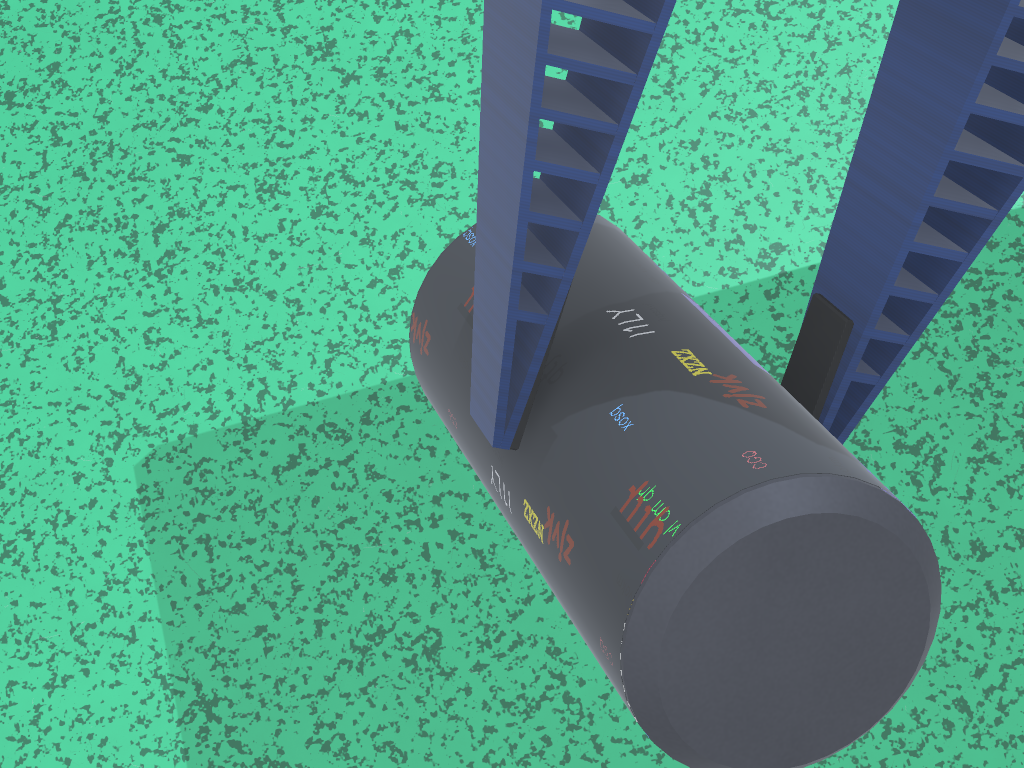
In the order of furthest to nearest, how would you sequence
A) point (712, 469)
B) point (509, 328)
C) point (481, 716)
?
point (481, 716), point (509, 328), point (712, 469)

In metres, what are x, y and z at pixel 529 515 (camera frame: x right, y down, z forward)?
(0.003, 0.022, 0.346)

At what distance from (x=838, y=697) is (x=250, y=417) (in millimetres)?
1264

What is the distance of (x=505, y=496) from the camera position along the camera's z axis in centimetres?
36.0

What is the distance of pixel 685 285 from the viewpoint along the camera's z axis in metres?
1.564

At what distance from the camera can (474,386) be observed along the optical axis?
35.9cm

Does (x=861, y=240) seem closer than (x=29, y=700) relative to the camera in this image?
Yes

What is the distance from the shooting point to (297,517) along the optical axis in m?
1.515

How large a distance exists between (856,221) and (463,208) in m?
1.259

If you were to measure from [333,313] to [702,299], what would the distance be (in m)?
0.285

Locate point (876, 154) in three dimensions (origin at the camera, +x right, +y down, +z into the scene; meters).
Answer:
(0.065, -0.041, 0.365)

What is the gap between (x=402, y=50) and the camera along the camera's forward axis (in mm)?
1693

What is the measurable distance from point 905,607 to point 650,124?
134.1 cm

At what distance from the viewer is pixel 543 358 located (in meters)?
0.347

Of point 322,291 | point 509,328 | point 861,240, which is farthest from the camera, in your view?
point 322,291

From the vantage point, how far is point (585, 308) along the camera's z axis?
0.365 m

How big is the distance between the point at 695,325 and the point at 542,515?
0.151ft

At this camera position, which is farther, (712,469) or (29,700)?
(29,700)

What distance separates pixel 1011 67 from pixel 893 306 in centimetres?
5.1

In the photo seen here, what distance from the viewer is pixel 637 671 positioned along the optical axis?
30.7cm

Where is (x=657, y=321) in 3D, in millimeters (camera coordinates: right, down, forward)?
(25, -11, 357)

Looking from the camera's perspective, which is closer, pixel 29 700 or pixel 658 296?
pixel 658 296

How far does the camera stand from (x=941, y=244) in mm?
358
